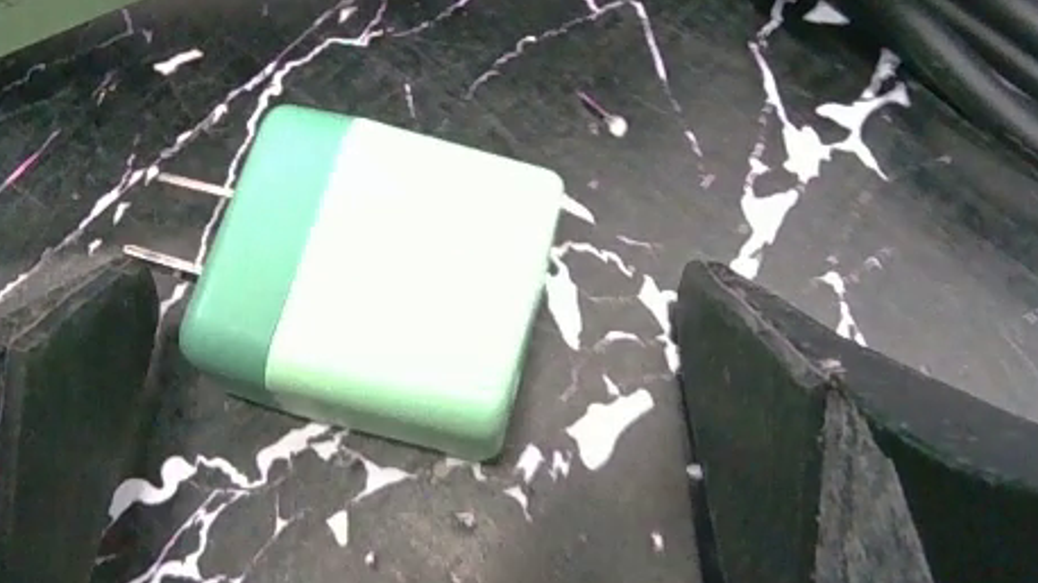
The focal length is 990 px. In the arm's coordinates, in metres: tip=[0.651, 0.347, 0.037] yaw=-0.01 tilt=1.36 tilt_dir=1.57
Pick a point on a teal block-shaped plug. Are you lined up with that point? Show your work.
Teal block-shaped plug: at (370, 284)
Where the gripper would land, going straight down: (409, 280)
Error right in the image ~ -0.004 m
Error up in the image ~ -0.006 m
Image right, in the arm's axes = (cos(yaw), sin(yaw)) = (cos(-0.01), sin(-0.01)) = (1.000, -0.010)
Image up, in the arm's axes = (-sin(yaw), cos(yaw)) = (0.010, 1.000)
Move = error right * image right + error up * image up = -0.004 * (1.000, -0.010) + (-0.006) * (0.010, 1.000) = (-0.004, -0.006) m
Goal = tip + move = (0.651, 0.347) + (-0.004, -0.006) = (0.647, 0.341) m
Length of the move = sqrt((-0.004)**2 + (-0.006)**2) = 0.007 m
Lined up (within 0.02 m)? 0.007 < 0.02, so yes
